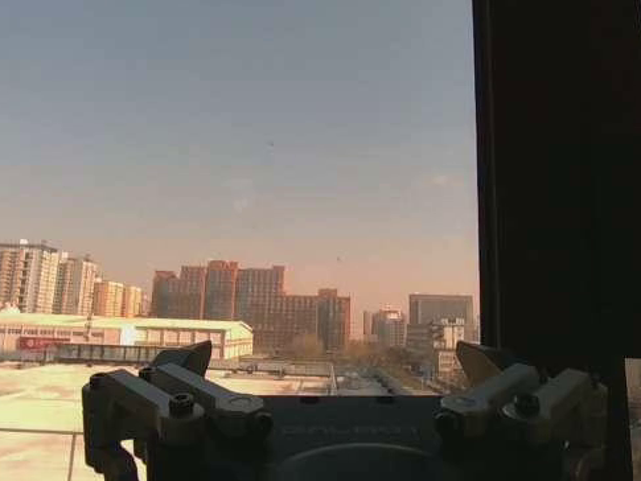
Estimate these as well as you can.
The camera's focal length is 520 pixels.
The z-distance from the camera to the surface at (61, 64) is 493 millimeters.
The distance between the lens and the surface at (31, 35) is 492 millimeters.
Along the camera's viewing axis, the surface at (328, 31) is 496 millimeters out.
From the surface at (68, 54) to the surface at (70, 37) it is 17 millimeters.
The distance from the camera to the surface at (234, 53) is 497 millimeters.
